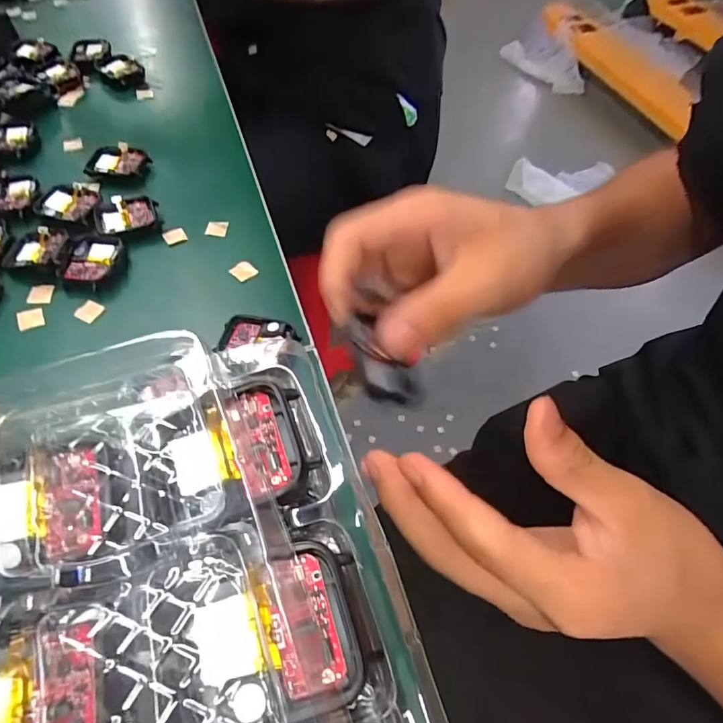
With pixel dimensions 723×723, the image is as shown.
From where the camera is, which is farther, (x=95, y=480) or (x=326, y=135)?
(x=326, y=135)

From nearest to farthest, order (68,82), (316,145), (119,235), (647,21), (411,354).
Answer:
(411,354) → (119,235) → (68,82) → (316,145) → (647,21)

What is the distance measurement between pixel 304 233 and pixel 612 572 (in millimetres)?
651

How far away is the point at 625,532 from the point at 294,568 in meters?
0.14

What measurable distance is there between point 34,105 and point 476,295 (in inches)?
17.18

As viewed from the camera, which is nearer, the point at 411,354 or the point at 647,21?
the point at 411,354

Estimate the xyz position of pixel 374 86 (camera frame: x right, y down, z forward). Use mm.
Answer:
(12, -371, 655)

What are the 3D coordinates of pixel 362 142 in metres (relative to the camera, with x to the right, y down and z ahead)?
(-0.004, -0.292, 0.640)

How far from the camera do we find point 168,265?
31.4cm

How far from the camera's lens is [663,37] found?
215.9 centimetres

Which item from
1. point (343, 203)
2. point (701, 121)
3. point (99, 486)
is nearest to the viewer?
point (99, 486)

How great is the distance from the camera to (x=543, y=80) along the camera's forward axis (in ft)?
6.56

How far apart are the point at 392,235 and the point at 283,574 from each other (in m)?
0.16

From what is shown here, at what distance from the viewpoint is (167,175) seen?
14.39 inches

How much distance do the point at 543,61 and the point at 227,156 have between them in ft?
6.87

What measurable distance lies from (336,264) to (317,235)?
55.0 centimetres

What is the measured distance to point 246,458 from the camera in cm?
12.2

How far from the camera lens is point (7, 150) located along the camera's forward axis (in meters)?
0.36

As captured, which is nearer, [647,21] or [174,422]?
[174,422]

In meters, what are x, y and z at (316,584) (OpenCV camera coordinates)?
(-0.011, 0.056, 0.105)

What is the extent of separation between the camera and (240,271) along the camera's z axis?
1.010 ft

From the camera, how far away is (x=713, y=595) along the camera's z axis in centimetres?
18.3

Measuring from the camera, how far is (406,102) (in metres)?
0.64
